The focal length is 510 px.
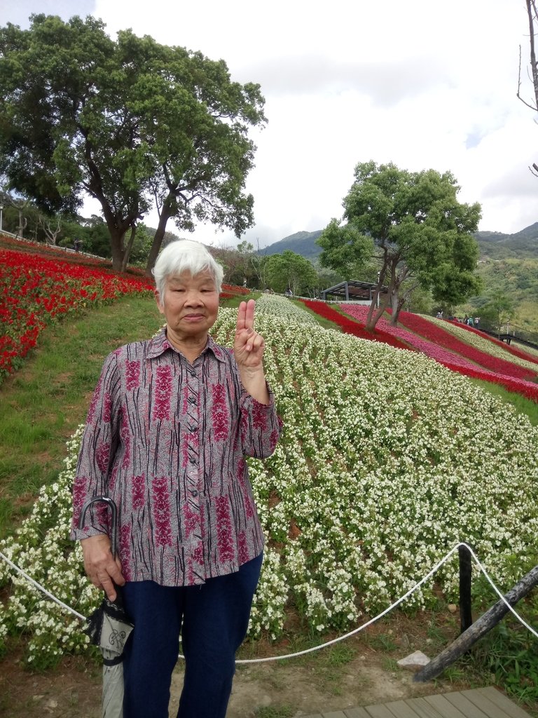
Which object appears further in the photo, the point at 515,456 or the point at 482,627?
the point at 515,456

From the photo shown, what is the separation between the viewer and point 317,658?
12.3 feet

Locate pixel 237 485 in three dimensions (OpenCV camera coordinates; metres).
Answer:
(-0.13, 0.51, 2.05)

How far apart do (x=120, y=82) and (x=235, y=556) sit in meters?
22.1

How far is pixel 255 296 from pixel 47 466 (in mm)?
23896

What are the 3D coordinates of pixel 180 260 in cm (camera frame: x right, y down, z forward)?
(-35, -38, 200)

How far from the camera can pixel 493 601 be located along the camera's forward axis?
427cm

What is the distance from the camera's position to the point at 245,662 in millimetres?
3537

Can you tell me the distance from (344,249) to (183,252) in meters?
18.4

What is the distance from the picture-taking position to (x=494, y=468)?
26.3 ft

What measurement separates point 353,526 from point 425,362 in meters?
9.48

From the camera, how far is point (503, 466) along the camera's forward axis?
8.02 m

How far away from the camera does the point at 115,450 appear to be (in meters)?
2.04

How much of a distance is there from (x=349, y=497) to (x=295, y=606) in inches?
87.5

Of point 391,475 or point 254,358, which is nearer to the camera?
point 254,358

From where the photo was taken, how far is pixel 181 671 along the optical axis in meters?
3.46

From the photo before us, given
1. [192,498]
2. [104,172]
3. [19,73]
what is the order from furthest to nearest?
[104,172] → [19,73] → [192,498]

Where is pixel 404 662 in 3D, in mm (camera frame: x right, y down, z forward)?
(989, 2210, 3734)

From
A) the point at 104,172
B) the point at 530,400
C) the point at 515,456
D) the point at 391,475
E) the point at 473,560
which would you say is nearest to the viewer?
the point at 473,560

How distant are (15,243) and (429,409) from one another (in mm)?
22099

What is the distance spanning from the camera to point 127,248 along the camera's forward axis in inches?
896

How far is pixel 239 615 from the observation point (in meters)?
2.06

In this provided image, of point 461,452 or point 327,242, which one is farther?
point 327,242
